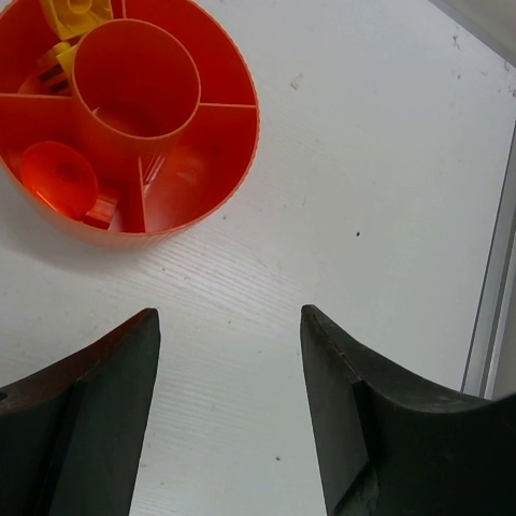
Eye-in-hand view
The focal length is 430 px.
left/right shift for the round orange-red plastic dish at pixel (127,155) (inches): 2 to the left
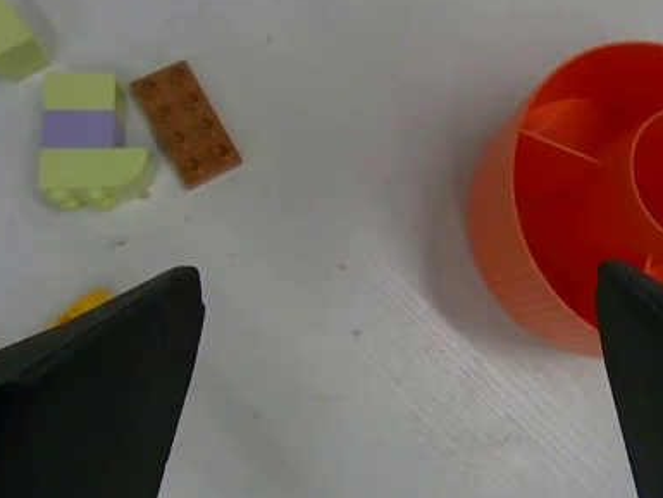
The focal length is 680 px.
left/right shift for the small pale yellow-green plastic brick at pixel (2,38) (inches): 8 to the left
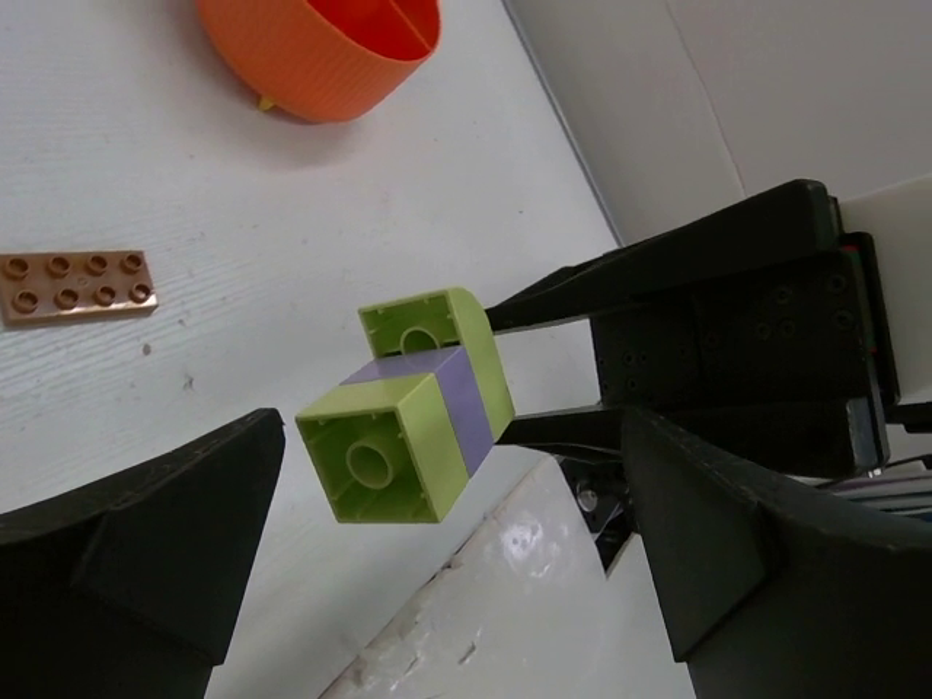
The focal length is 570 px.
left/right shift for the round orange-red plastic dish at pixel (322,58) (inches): 3 to the left
